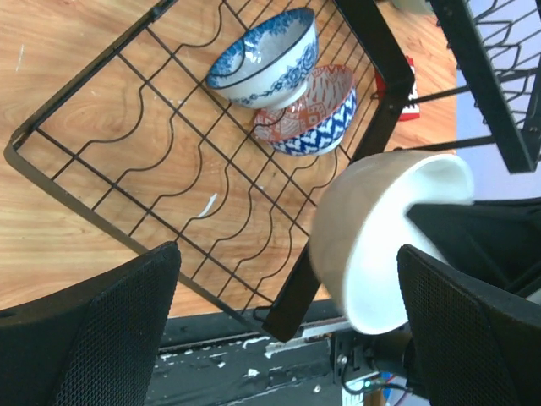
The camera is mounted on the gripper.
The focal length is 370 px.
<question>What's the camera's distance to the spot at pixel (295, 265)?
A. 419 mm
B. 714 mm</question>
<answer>A</answer>
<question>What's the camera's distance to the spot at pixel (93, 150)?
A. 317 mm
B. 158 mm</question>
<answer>A</answer>
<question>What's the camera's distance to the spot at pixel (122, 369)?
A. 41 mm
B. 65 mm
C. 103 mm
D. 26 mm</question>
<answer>C</answer>
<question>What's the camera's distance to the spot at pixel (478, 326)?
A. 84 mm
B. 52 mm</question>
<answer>A</answer>
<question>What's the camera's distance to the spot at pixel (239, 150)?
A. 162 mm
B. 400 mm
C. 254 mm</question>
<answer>B</answer>
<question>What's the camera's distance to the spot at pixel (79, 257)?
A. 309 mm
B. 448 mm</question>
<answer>A</answer>
